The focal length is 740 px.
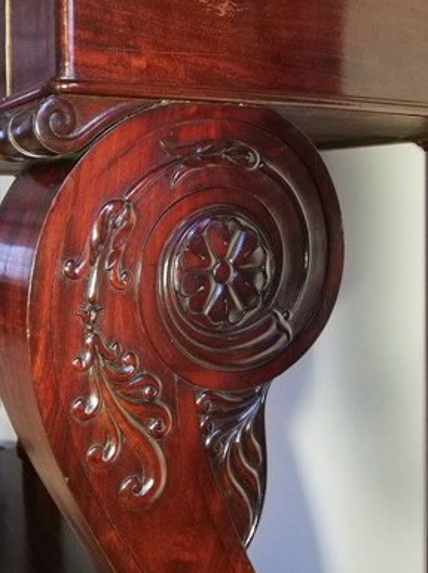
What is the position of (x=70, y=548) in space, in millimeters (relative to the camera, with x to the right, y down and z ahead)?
(-209, 376, 1097)

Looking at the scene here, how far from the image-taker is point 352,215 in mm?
817

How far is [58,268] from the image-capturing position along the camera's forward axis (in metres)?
0.37

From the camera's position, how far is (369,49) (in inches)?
16.7

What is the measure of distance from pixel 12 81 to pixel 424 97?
25 centimetres

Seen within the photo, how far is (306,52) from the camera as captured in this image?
404 mm

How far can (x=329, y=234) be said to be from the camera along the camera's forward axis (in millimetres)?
476

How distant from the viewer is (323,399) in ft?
2.86

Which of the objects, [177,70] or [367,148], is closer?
[177,70]

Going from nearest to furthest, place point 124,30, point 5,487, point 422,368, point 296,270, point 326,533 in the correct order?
point 124,30
point 296,270
point 422,368
point 326,533
point 5,487

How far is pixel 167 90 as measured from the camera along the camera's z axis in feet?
1.20

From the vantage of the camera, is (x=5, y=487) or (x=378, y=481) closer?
(x=378, y=481)

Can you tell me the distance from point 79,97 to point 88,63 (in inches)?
0.8

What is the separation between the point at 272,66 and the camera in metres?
0.39

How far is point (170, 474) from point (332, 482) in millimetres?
489

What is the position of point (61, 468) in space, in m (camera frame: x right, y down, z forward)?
(-0.08, 0.09, 0.38)

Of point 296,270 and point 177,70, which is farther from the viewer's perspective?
point 296,270

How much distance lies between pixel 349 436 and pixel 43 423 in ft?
1.75

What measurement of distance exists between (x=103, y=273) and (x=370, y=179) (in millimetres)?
479

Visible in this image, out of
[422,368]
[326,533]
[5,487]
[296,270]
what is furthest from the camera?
[5,487]

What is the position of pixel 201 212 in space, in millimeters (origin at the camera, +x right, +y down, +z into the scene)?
(-7, -42, 415)

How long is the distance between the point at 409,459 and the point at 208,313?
420 mm

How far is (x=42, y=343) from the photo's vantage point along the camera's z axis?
371 millimetres
